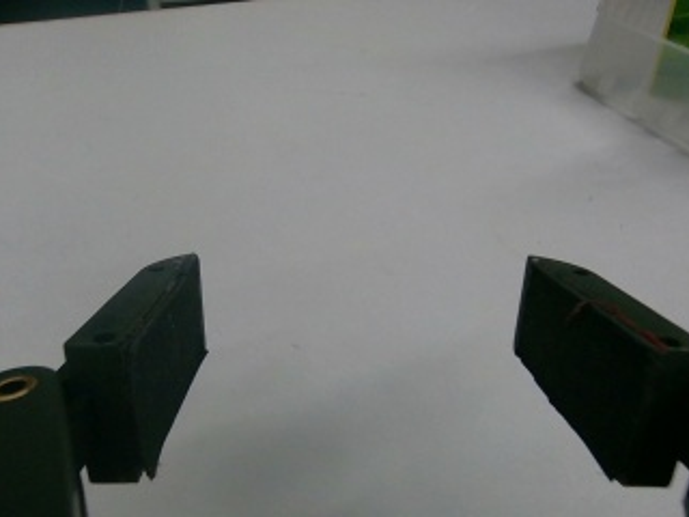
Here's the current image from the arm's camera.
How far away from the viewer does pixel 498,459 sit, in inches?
The depth is 6.2 inches.
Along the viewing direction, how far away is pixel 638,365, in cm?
Roughly 7.3 centimeters.
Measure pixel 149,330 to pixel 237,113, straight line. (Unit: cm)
roughly 24.0 centimeters
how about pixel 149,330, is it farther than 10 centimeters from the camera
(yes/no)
no
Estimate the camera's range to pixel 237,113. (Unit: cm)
It's roughly 28.5 centimeters from the lens.
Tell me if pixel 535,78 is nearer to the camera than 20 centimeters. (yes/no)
no
